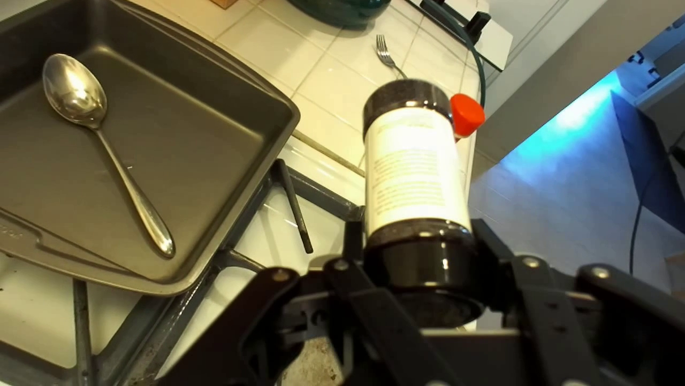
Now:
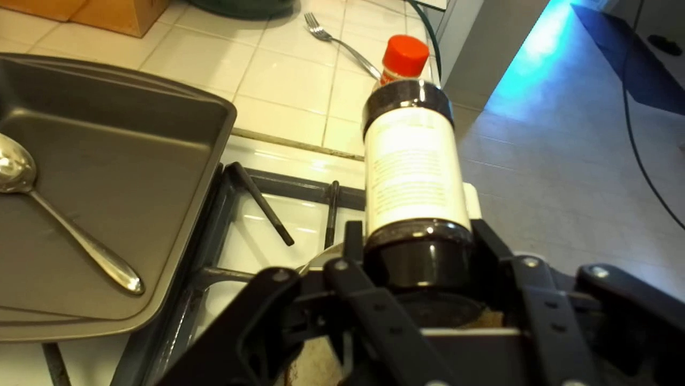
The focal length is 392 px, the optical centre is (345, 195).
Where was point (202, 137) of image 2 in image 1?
[259, 127]
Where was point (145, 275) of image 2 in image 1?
[178, 240]
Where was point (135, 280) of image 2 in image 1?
[167, 241]
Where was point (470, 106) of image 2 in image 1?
[488, 156]
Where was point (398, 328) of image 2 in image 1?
on the gripper
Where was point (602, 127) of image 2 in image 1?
[601, 216]
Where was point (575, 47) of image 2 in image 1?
[600, 132]
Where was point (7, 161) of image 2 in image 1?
[85, 95]
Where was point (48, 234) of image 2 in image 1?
[102, 174]
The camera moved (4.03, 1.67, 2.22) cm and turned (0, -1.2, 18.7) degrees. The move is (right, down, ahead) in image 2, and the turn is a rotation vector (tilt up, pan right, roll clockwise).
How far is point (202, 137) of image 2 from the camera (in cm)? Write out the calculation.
In image 1: (259, 127)
Lens distortion: small
Corrected for the turn = (259, 127) rotated by (0, 1.2, -18.7) degrees = (250, 157)
Shift in x = 250 - 202 = 48 px
Pixels from centre = 250 - 345 = -95 px
Depth = (focal length × move right - pixels from centre × move ahead) / shift = (392 × 4.03 - (-95) × 2.22) / 48 = (1579.76 - (-210.9)) / 48 = 1790.66 / 48 = 37.3 cm
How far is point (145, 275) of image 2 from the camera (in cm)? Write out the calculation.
In image 1: (178, 240)
Lens distortion: small
Corrected for the turn = (178, 240) rotated by (0, 1.2, -18.7) degrees = (210, 289)
Shift in x = 210 - 145 = 65 px
Pixels from centre = 210 - 345 = -135 px
Depth = (focal length × move right - pixels from centre × move ahead) / shift = (392 × 4.03 - (-135) × 2.22) / 65 = (1579.76 - (-299.7)) / 65 = 1879.46 / 65 = 28.9 cm
